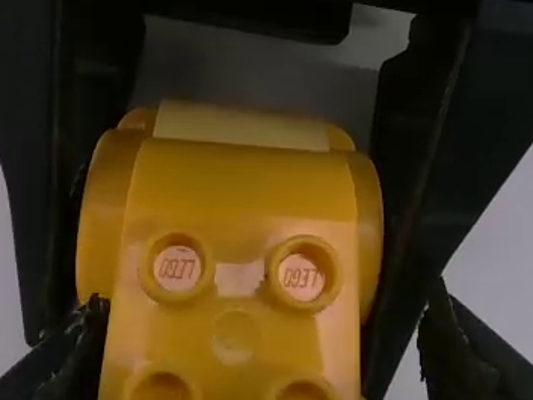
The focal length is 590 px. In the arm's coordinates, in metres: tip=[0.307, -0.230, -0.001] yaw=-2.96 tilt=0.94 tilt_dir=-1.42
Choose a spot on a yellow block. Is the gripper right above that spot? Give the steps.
Yellow block: at (236, 249)
Where the gripper would land: (259, 331)
Offset right in the image ~ -0.003 m
Offset up in the image ~ 0.009 m
Image right, in the arm's axes = (cos(yaw), sin(yaw)) = (cos(-2.96), sin(-2.96)) = (-0.984, -0.181)
Image up, in the arm's axes = (-sin(yaw), cos(yaw)) = (0.181, -0.984)
Move = offset right * image right + offset up * image up = -0.003 * (-0.984, -0.181) + 0.009 * (0.181, -0.984) = (0.005, -0.008) m
Target = tip + move = (0.307, -0.230) + (0.005, -0.008) = (0.312, -0.238) m
Distance to move = sqrt(0.005**2 + (-0.008)**2) = 0.009 m
Lined up (within 0.02 m)? 0.009 < 0.02, so yes
